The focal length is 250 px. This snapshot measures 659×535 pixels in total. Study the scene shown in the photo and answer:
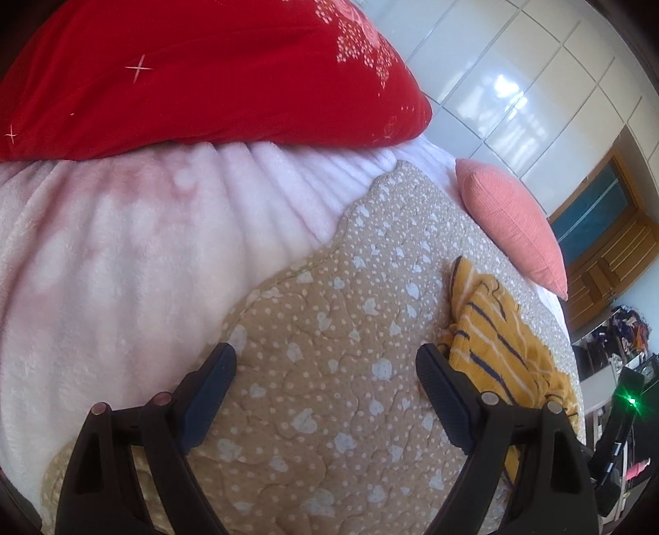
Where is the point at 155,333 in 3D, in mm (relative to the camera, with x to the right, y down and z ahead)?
(-89, 30, 107)

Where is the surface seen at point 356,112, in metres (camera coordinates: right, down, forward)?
(0.035, -0.189, 0.249)

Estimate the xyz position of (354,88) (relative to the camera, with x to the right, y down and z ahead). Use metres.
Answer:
(0.029, -0.198, 0.214)

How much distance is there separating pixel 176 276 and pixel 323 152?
0.859 feet

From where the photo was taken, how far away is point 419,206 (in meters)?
0.351

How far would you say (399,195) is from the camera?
0.339 m

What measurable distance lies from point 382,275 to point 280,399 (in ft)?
0.441

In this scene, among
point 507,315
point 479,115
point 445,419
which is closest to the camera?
point 445,419

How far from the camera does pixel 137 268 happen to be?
0.120 m

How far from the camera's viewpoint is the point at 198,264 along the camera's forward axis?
0.142m

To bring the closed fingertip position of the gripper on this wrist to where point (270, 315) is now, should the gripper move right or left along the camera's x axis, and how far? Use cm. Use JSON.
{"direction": "left", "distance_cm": 3.1}

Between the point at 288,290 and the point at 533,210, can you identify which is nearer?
the point at 288,290

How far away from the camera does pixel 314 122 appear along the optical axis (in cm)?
23.2

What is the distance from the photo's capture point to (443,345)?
0.193 m

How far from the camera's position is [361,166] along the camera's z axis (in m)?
0.351

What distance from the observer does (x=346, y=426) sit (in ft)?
0.397

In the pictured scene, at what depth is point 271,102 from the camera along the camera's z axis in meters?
0.185

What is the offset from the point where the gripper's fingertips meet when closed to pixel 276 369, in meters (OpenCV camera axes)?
(-0.025, 0.014, -0.008)

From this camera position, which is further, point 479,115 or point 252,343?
point 479,115

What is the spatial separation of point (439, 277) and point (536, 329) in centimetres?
31.5

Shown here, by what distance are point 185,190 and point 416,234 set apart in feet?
0.851

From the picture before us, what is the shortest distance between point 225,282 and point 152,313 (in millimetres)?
49

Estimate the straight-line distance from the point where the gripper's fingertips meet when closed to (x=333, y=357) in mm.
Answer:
20

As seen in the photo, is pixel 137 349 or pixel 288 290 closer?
pixel 137 349

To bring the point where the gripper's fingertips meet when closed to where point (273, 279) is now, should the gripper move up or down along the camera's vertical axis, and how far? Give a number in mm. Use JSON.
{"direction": "up", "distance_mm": 32}

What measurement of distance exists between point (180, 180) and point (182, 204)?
1.23 inches

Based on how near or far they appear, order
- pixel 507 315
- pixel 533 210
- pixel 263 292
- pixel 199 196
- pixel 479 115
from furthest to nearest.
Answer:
pixel 479 115, pixel 533 210, pixel 507 315, pixel 199 196, pixel 263 292
